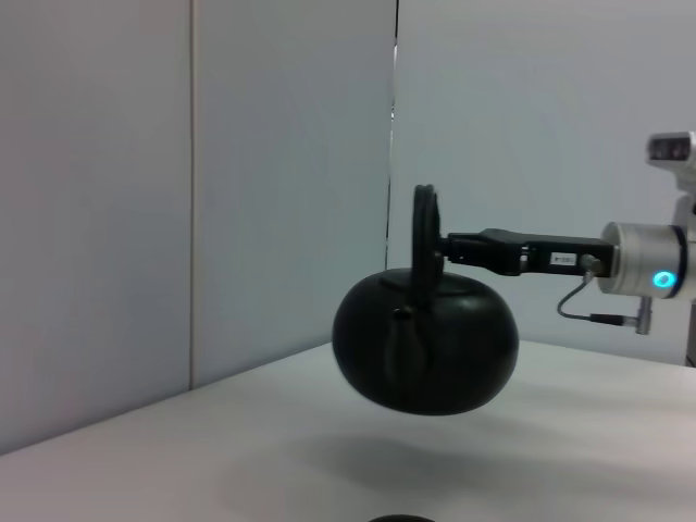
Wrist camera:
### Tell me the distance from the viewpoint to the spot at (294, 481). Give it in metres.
0.457 metres

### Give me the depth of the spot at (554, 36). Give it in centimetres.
82.7 centimetres

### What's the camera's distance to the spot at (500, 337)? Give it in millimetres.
419 millimetres

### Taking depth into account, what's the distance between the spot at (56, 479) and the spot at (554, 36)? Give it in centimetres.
72.9 centimetres

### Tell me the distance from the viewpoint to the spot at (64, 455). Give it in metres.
0.493 metres

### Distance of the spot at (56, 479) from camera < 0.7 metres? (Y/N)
Y

